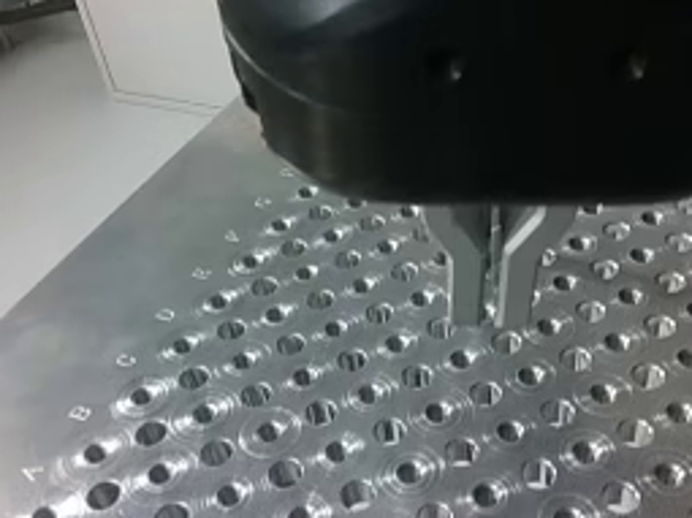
1. Seen from the camera, which is farther off, the spot at (202,221) or the spot at (232,389)?
the spot at (202,221)
2. Is the spot at (42,63) nearer to the point the photo was taken from than the spot at (563,367)?
no
3. Is the spot at (568,408) nearer to the point the photo was taken from than the spot at (25,109)?
yes
4. Along the viewing direction, how far away is the spot at (248,494)? In cm, please.
20.8 centimeters
